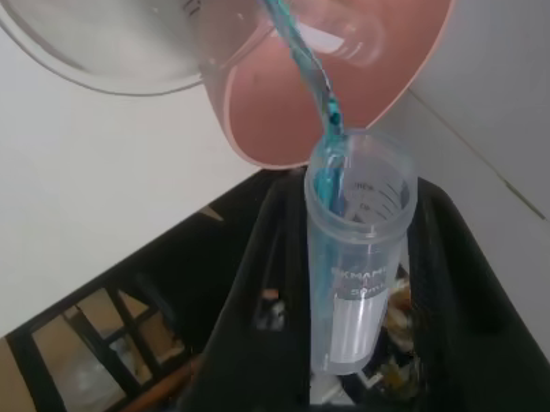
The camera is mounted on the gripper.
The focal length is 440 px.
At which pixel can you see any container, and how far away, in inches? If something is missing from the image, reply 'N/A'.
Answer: (131, 22), 9.0 inches
